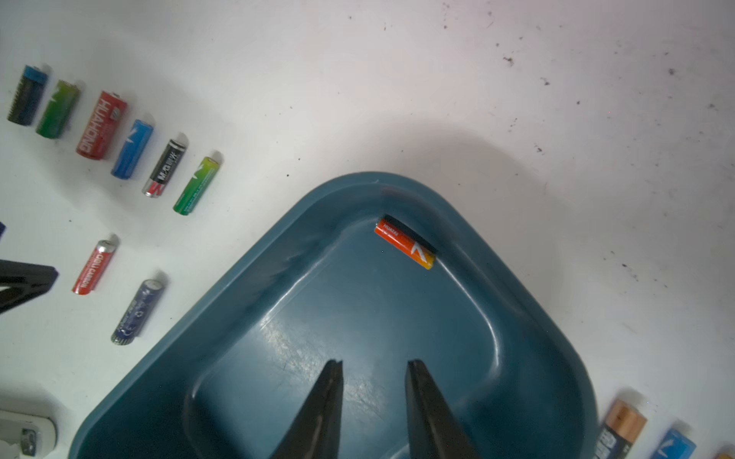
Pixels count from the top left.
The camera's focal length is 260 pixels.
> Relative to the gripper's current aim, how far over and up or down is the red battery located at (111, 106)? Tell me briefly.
19.1 cm left and 7.9 cm up, roughly.
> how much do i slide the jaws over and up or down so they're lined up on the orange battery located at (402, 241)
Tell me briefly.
Just 2.1 cm right and 0.8 cm up.
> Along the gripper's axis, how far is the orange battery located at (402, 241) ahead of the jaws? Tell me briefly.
8.0 cm.
